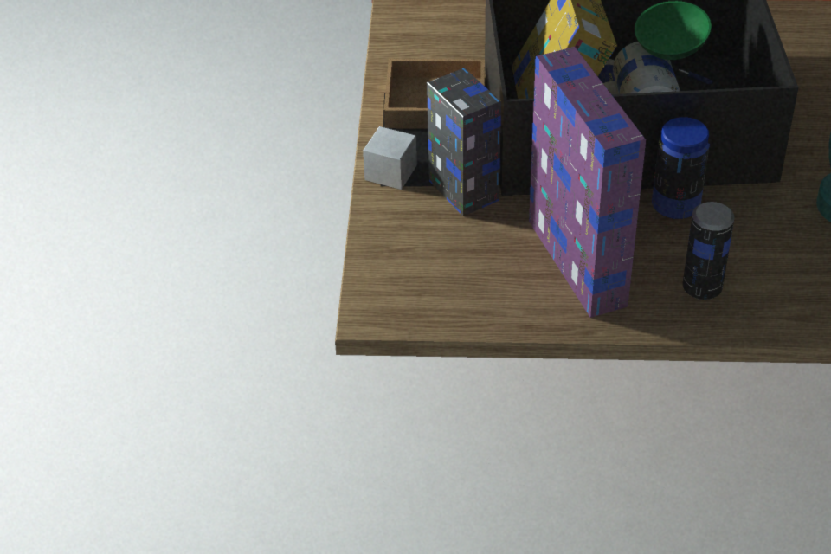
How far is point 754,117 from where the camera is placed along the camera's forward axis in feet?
6.85

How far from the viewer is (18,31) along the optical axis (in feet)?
12.12

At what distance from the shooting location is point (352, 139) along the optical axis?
11.064ft

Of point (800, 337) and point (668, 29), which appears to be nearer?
point (800, 337)

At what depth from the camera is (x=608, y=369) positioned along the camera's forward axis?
9.428 ft

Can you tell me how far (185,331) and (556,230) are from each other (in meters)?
1.15

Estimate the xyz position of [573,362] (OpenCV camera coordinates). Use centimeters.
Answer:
(30.1, 16.2, 288.8)

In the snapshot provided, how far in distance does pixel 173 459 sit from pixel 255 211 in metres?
0.67

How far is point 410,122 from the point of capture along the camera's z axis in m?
2.27

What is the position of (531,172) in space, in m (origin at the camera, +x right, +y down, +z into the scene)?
(0.157, -0.142, 2.062)

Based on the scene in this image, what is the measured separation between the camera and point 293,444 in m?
2.76

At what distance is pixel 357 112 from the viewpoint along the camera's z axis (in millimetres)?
3439

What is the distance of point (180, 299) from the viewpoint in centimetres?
303.0

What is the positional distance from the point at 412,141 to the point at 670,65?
0.39 m

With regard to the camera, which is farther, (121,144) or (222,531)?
(121,144)

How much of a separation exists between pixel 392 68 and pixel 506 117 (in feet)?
1.13

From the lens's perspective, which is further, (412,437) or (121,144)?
(121,144)
